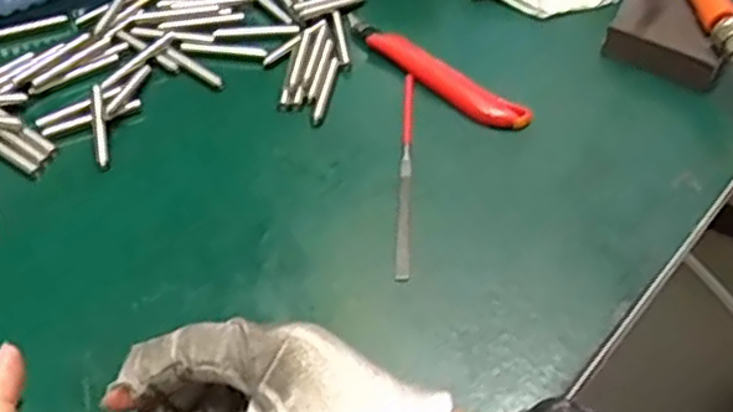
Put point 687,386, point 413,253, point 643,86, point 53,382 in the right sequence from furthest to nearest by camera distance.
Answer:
1. point 687,386
2. point 643,86
3. point 413,253
4. point 53,382

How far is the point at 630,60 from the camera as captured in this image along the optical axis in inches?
22.45

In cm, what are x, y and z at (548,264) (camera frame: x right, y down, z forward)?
(10.1, 3.2, 44.4)

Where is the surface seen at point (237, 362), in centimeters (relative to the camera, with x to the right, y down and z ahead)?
(-4.7, 5.8, 31.0)

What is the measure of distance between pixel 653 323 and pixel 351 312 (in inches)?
23.27

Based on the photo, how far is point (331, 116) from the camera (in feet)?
1.715

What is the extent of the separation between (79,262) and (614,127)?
335 millimetres

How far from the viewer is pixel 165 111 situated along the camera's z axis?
524 mm

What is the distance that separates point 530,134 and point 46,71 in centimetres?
31.7

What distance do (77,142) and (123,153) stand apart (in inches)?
1.19

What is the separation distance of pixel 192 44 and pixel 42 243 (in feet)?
0.589

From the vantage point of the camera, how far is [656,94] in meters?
0.550

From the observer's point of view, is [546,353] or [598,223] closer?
[546,353]

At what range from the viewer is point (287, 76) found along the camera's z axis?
0.536m

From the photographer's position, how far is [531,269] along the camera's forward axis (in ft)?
1.444

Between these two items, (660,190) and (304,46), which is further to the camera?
(304,46)

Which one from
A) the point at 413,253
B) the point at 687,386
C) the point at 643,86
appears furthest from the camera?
the point at 687,386

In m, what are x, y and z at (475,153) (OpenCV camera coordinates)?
(0.069, -0.033, 0.504)

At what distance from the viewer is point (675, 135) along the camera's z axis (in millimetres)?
517

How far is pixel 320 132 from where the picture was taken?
1.681 ft

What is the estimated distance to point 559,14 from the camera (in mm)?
592

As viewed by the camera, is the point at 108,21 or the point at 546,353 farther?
the point at 108,21

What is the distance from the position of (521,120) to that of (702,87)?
0.140 m
